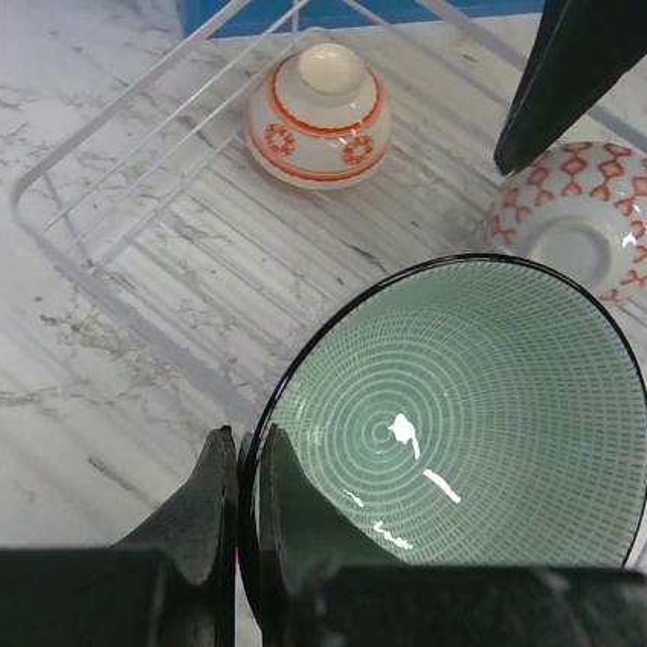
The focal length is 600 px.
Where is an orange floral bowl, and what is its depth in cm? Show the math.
Location: (319, 122)
Edge pixels: (251, 151), (385, 93)
Span in pixels = sqrt((385 - 251)^2 + (151 - 93)^2) = 146 px
Actual span: about 10.4 cm
Distance from the camera = focal length * actual span / span in pixels = 600 * 10.4 / 146 = 42.7 cm
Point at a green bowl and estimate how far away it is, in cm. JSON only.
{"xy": [466, 411], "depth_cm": 17.5}
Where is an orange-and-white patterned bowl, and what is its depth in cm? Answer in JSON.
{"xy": [591, 212], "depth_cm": 35.4}
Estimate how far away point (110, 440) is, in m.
0.393
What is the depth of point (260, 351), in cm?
42.5
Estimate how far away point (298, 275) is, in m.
0.448
